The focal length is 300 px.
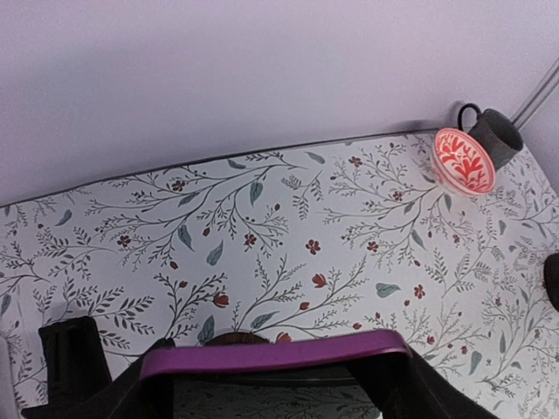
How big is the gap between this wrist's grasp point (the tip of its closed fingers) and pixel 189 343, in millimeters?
206

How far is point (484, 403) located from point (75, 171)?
59.0 centimetres

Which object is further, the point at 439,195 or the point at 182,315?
the point at 439,195

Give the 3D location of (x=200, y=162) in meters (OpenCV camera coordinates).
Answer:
(-0.099, -0.055, 0.374)

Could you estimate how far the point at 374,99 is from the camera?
379 millimetres

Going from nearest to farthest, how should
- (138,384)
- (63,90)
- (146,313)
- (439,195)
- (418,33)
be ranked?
(138,384) → (63,90) → (146,313) → (418,33) → (439,195)

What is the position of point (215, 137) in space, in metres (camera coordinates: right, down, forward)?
(-0.075, -0.083, 0.354)

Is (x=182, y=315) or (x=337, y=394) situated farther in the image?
(x=182, y=315)

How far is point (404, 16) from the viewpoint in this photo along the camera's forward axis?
0.865ft

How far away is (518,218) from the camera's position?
0.403m

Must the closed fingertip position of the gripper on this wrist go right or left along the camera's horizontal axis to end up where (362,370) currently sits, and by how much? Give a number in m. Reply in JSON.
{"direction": "right", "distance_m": 0.022}

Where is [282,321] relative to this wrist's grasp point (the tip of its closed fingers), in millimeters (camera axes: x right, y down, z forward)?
(6, 66, 192)

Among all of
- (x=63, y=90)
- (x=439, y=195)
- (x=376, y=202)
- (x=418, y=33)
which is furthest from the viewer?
(x=439, y=195)

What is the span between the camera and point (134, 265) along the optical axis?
0.291 meters

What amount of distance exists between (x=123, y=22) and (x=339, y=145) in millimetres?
316

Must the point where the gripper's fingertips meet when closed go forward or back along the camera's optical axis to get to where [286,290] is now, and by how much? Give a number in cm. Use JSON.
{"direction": "forward", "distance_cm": 21.0}

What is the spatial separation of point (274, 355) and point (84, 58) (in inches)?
10.81

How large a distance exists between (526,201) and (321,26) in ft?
1.615

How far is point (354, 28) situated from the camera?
0.269 meters

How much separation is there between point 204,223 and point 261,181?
0.289 ft

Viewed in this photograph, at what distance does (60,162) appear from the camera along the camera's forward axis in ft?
0.948

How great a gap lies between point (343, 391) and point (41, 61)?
1.017 ft

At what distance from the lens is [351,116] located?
400 mm

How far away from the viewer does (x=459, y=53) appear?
0.332 meters

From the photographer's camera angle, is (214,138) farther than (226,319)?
Yes

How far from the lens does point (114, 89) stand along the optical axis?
0.803 feet

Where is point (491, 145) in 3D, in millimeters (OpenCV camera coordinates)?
(333, -93, 374)
